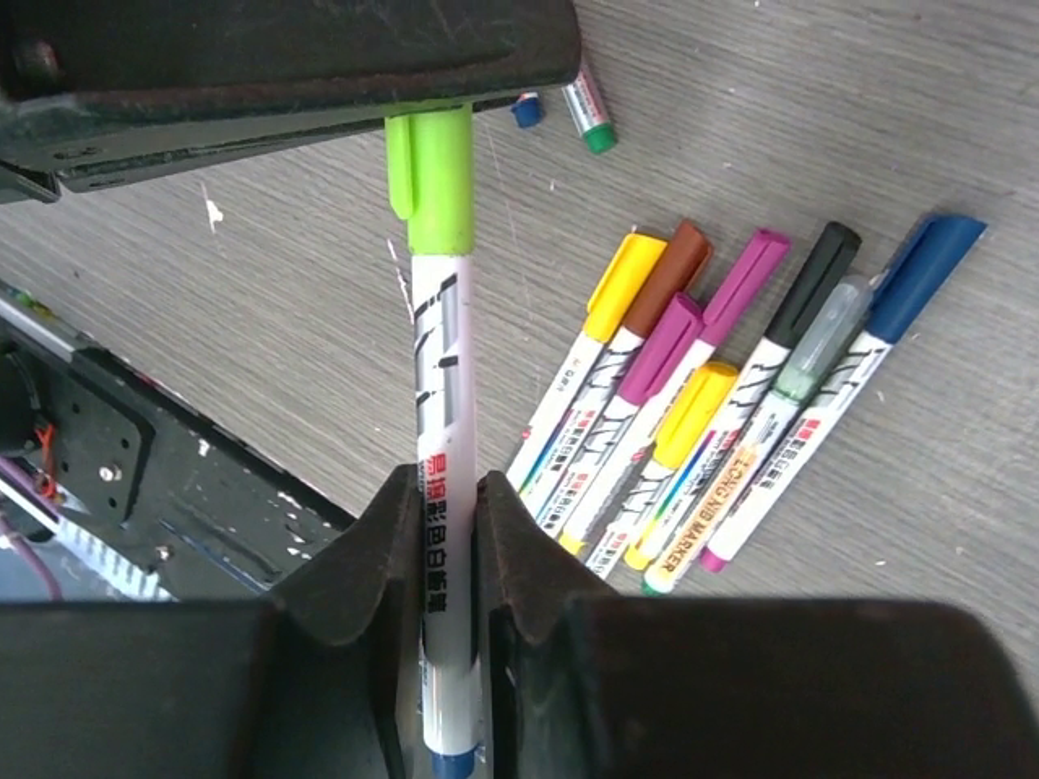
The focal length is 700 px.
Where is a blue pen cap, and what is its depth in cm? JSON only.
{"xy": [945, 234], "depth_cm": 20.5}
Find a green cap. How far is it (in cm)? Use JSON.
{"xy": [601, 138], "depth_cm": 24.2}
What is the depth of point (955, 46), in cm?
20.2
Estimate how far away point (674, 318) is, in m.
0.240
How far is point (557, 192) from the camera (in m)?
0.260
